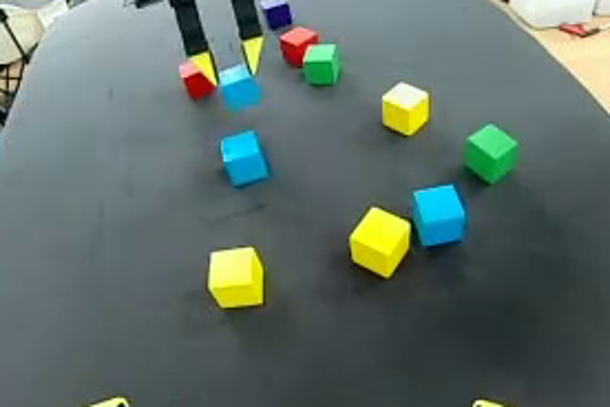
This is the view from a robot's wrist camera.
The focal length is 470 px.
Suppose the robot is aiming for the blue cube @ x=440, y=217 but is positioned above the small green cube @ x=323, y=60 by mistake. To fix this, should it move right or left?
right

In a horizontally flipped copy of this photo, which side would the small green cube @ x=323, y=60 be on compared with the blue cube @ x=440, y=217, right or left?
right

